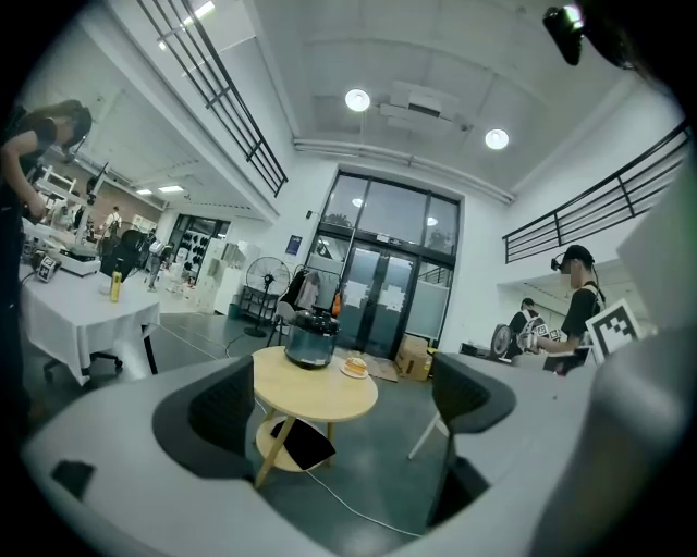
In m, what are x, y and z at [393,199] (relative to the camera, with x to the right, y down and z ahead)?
(1.248, -2.105, 4.054)

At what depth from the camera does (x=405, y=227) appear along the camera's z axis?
3.91 m

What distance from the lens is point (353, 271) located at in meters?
3.78

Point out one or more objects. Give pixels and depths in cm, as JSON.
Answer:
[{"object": "cooker", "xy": [309, 339], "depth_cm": 70.1}]

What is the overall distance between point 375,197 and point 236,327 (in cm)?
439.5

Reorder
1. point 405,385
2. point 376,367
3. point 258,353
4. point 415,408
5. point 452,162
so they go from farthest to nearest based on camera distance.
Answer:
point 452,162 → point 376,367 → point 405,385 → point 415,408 → point 258,353

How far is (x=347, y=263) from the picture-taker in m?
3.81

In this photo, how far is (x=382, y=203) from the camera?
4.04m

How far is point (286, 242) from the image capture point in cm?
363.5

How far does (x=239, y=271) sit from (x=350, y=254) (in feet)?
8.23

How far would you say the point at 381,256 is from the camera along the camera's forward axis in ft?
12.43

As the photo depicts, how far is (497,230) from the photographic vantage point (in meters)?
3.37

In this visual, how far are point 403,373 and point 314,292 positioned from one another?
2.35 m

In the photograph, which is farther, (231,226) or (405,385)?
(231,226)

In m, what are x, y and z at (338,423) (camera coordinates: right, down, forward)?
(-0.079, 1.315, 1.191)

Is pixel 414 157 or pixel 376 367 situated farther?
pixel 414 157

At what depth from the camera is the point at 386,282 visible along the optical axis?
3.70 meters

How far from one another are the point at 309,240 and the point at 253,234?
151.0cm
